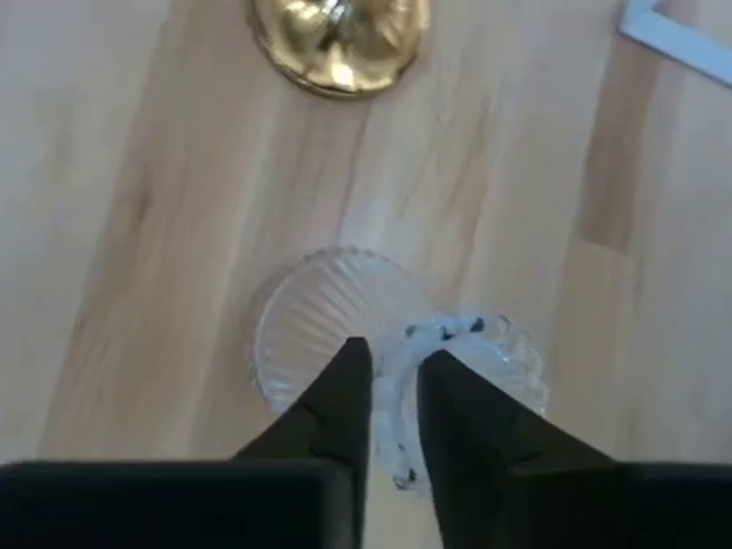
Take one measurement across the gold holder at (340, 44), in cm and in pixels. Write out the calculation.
True span: about 5.6 cm
Edge pixels: (263, 48), (420, 48)
Span in pixels = 420 - 263 = 157 px
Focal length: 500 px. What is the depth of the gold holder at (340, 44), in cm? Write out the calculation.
Depth = focal length * true span / span in pixels = 500 * 5.6 / 157 = 17.8 cm
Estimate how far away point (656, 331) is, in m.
0.202
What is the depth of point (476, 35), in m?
0.183
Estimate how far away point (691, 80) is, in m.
0.204
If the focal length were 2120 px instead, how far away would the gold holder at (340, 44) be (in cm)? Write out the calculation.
Depth = focal length * true span / span in pixels = 2120 * 5.6 / 157 = 75.6 cm
